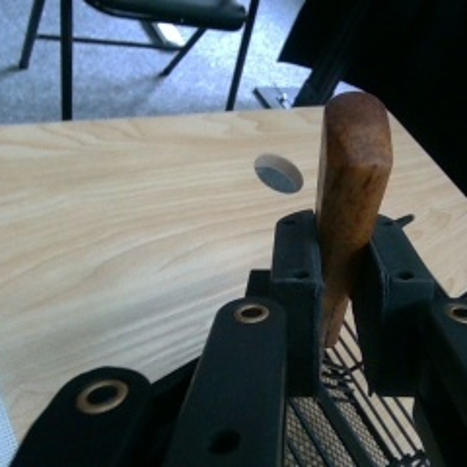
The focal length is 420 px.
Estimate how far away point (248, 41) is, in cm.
106.3
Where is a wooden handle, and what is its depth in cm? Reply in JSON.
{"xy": [355, 150], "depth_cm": 7.7}
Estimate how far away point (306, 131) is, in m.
0.461
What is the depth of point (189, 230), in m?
0.312
